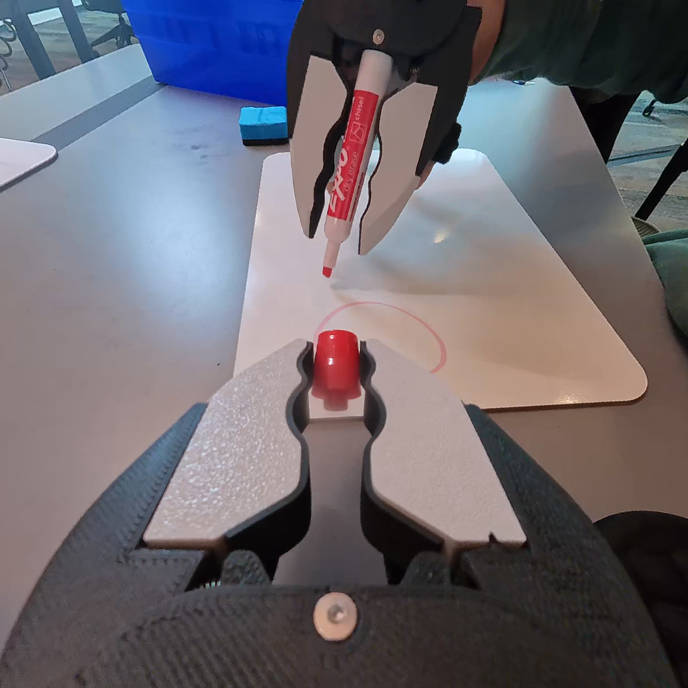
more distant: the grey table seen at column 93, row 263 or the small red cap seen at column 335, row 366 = grey table
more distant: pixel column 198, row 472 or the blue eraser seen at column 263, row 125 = blue eraser seen at column 263, row 125
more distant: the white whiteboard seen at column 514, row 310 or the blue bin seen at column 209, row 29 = blue bin
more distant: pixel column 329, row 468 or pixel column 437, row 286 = pixel column 437, row 286
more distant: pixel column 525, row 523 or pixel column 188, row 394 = pixel column 188, row 394
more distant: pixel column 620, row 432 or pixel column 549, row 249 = pixel column 549, row 249
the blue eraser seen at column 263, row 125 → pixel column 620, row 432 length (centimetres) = 41.6
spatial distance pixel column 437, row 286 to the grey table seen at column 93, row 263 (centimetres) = 25.0
